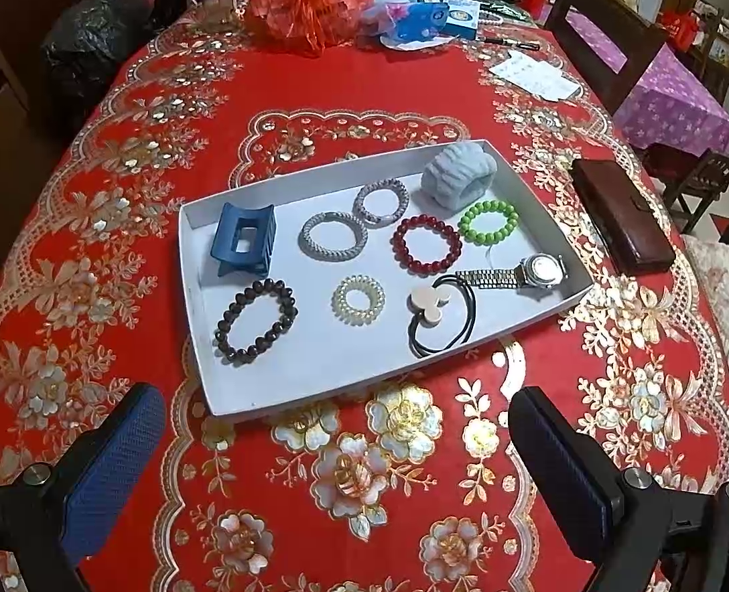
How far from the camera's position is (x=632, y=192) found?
43.0 centimetres

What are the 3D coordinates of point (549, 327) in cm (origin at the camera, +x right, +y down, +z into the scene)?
(16.9, 3.0, 34.8)

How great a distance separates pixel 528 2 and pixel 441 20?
0.973 meters

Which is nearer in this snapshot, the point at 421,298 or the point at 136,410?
the point at 136,410

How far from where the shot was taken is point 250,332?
328 millimetres

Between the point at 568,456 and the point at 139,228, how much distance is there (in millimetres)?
425

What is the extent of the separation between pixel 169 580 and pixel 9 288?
35.0 cm

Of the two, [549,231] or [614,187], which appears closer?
[549,231]

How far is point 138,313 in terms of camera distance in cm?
33.1

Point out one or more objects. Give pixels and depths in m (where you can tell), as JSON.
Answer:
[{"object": "metal watch", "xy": [532, 272], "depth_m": 0.357}, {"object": "pale blue scrunchie", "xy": [459, 174], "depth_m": 0.373}, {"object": "cream charm", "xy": [425, 298], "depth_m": 0.349}, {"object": "green bead bracelet", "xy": [488, 222]}, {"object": "white tray", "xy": [274, 386], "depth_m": 0.306}, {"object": "dark bead bracelet", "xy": [254, 321]}]

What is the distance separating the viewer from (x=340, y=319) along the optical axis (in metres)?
0.339

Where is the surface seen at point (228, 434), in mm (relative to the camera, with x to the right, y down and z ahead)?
(-100, 105, 286)

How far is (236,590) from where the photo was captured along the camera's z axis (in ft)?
0.738

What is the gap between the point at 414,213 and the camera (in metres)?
0.404

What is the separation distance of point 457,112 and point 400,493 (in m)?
0.467

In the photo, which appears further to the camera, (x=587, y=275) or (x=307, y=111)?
(x=307, y=111)

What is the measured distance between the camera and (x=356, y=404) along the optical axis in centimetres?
30.5

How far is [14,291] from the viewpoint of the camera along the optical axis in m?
0.331
